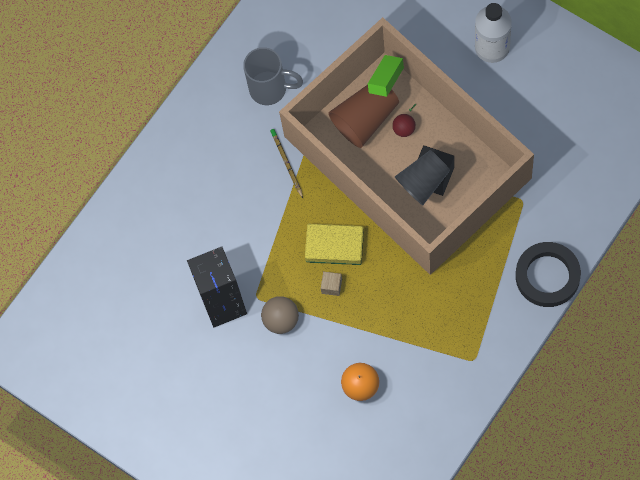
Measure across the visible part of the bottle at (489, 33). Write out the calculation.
Physical span ≈ 6.3 cm
Edges: (475, 33), (510, 33)
Span in the image = 510 - 475 = 35 px
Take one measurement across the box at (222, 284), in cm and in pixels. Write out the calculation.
Physical span ≈ 6.3 cm
Edges: (200, 293), (235, 280)
Span in the image = √((235 - 200)² + (293 - 280)²) = 37 px
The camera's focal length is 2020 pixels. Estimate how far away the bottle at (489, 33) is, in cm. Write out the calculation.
Distance from the camera = focal length × physical span / span in the image = 2020 × 6.3 / 35 = 363.6 cm
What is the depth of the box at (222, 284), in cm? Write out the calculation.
Distance from the camera = focal length × physical span / span in the image = 2020 × 6.3 / 37 = 343.9 cm
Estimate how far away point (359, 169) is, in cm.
369.7
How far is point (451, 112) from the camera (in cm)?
371.9
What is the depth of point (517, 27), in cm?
377.5
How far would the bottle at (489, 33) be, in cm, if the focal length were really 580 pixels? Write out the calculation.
Distance from the camera = focal length × physical span / span in the image = 580 × 6.3 / 35 = 104.4 cm
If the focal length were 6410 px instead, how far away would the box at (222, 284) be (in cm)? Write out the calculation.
Distance from the camera = focal length × physical span / span in the image = 6410 × 6.3 / 37 = 1091.4 cm
